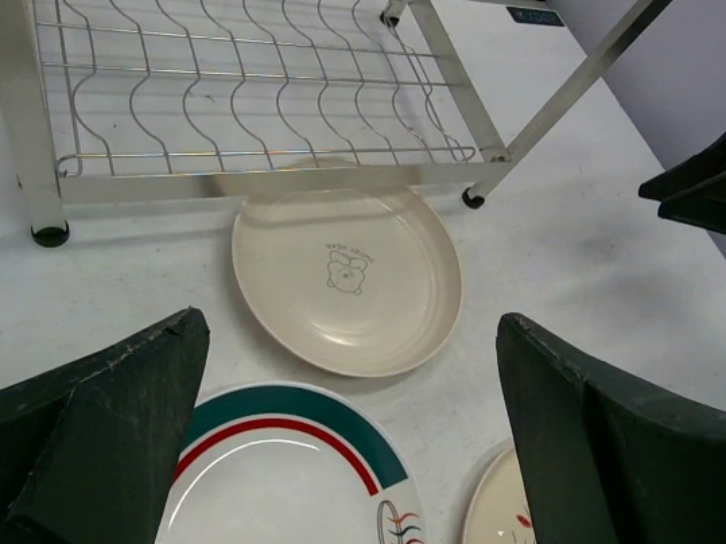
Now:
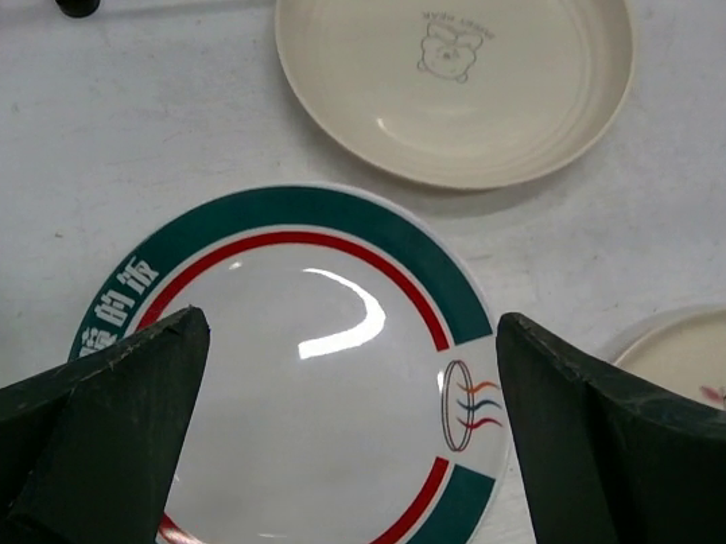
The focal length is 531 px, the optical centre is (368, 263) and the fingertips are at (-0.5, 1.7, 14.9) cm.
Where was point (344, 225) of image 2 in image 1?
[294, 410]
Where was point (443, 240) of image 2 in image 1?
[361, 409]
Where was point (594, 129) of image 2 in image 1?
[447, 325]
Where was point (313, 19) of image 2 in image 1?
[250, 248]
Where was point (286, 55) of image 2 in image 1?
[238, 269]
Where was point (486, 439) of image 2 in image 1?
out of view
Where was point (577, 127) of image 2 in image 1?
[433, 324]
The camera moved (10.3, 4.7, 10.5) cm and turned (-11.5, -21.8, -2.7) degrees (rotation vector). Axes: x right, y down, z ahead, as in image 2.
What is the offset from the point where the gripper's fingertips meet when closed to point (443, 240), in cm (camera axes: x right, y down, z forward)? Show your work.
In image 1: (361, 409)
Lens distortion: small
Without the rotation = (361, 409) rotated by (11.5, 21.8, 2.7) degrees = (565, 308)
Shift in x = 565 - 443 = 122 px
Pixels from centre = 565 - 368 = 197 px
Depth = (focal length * move right - pixels from centre * move ahead) / shift = (531 * 10.3 - 197 * 10.5) / 122 = (5469.3 - 2068.5) / 122 = 3400.8 / 122 = 27.9 cm
Right of the camera = (x - centre x) * depth / focal length = (443 - 368) * 27.9 / 531 = 3.9 cm
Down from the camera = (y - centre y) * depth / focal length = (240 - 263) * 27.9 / 531 = -1.2 cm
Offset = (right, down, depth) - fingertips = (3.9, -1.2, 27.9) - (-0.5, 1.7, 14.9) = (4.4, -2.9, 13.0) cm
Between the fingers? no
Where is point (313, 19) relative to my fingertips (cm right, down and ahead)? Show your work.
In image 1: (250, 248)
Lens distortion: small
Without the rotation = (250, 248) rotated by (11.5, 21.8, 2.7) degrees = (458, 138)
Shift in x = 458 - 313 = 145 px
Pixels from centre = 458 - 368 = 90 px
Depth = (focal length * move right - pixels from centre * move ahead) / shift = (531 * 10.3 - 90 * 10.5) / 145 = (5469.3 - 945) / 145 = 4524.3 / 145 = 31.2 cm
Right of the camera ≈ -3.3 cm
Down from the camera ≈ -14.5 cm
Offset = (right, down, depth) - fingertips = (-3.3, -14.5, 31.2) - (-0.5, 1.7, 14.9) = (-2.8, -16.2, 16.3) cm
Between the fingers? no
